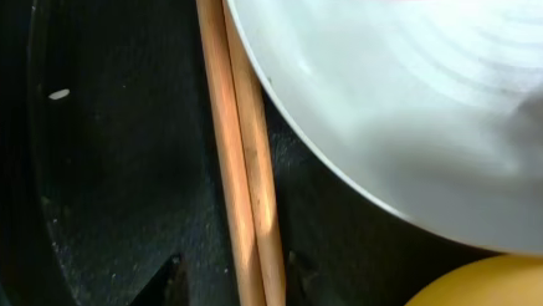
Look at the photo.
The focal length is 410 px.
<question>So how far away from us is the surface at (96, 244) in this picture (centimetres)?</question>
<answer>13.0 centimetres</answer>
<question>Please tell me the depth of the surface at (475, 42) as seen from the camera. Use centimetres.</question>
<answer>12.4 centimetres</answer>
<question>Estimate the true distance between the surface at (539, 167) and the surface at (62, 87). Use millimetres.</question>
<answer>149 millimetres</answer>
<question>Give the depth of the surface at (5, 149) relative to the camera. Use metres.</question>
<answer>0.117 metres</answer>
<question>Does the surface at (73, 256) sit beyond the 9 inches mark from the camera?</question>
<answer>no</answer>
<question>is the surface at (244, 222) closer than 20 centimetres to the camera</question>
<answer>yes</answer>
